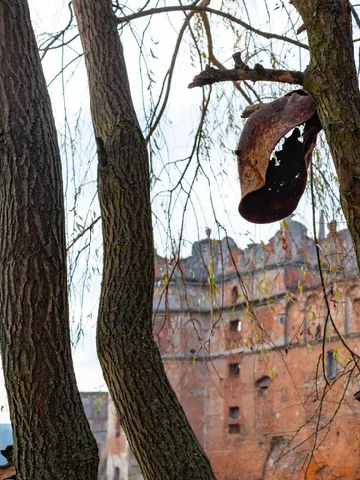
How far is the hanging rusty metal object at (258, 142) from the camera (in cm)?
203.7
